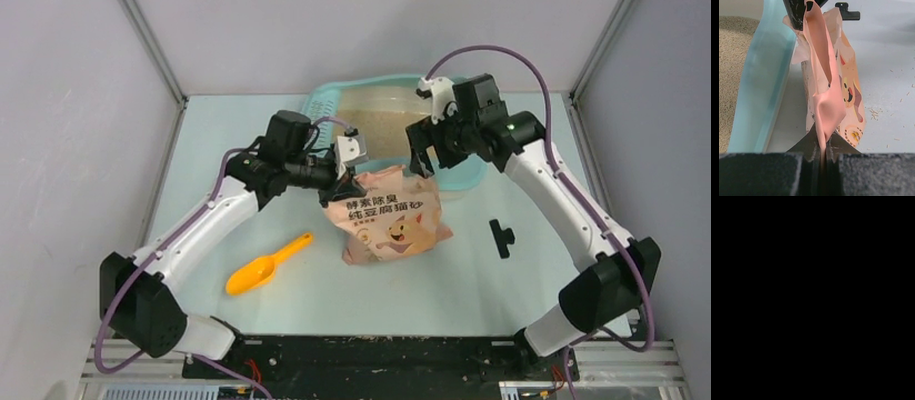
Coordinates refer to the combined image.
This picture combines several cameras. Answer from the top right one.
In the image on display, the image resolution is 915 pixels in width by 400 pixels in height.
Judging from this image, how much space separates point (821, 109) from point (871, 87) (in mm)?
319

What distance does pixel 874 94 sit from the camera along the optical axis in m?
0.377

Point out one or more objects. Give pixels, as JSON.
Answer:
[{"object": "bag", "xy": [851, 107]}]

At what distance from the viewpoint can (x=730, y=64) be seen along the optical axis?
42.0cm

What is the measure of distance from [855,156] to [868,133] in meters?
0.347

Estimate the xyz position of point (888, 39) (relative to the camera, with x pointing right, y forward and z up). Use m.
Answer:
(0.189, 0.410, 0.155)

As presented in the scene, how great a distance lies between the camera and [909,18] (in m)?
0.421

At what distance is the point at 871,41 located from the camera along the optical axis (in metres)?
0.412

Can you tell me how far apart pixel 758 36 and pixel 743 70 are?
0.060 metres

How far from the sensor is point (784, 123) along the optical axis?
0.377 meters

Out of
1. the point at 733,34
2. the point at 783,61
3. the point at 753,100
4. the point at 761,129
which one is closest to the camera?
the point at 753,100

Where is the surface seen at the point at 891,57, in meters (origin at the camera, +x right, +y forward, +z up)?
(0.191, 0.397, 0.104)

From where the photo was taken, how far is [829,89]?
0.319ft

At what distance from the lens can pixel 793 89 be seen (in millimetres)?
396

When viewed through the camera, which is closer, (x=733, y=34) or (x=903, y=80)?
(x=903, y=80)

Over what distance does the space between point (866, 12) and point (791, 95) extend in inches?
12.22

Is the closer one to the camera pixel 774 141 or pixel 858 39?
pixel 774 141

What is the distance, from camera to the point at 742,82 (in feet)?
0.801
